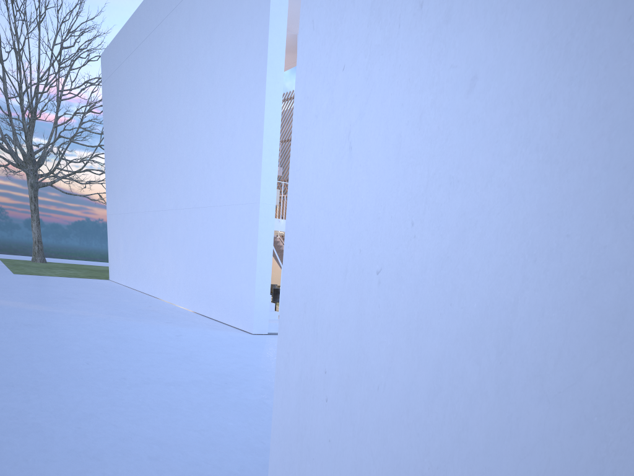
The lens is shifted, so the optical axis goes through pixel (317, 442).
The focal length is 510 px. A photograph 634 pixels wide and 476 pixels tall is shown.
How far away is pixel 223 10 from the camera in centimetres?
566

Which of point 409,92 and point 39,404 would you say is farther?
point 39,404

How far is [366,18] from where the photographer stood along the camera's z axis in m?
0.92

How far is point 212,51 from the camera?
598cm

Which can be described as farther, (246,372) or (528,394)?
(246,372)

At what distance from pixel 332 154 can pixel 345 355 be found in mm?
410

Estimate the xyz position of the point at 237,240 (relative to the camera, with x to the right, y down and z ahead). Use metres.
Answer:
(-0.93, -2.36, 5.95)

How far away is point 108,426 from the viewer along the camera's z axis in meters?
2.52

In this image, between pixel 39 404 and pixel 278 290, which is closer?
pixel 39 404

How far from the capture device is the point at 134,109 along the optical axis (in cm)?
882

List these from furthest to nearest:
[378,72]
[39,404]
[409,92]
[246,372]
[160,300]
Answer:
[160,300], [246,372], [39,404], [378,72], [409,92]

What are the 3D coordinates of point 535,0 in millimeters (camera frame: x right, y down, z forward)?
(283, -570, 658)

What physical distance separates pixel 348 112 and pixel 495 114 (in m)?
0.37

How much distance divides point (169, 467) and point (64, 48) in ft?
57.6

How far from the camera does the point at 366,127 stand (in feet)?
3.12

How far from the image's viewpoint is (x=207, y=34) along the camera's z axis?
6.06 m

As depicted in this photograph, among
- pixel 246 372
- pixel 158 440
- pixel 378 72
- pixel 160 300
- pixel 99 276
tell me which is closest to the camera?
pixel 378 72

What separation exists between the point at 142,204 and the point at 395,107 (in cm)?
946

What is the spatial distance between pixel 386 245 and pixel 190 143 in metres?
7.19

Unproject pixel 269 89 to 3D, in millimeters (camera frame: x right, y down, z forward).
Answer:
(-479, -3523, 5083)

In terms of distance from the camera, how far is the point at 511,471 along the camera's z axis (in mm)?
763

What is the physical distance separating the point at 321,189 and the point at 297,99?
230 millimetres

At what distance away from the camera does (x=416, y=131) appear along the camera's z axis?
850mm
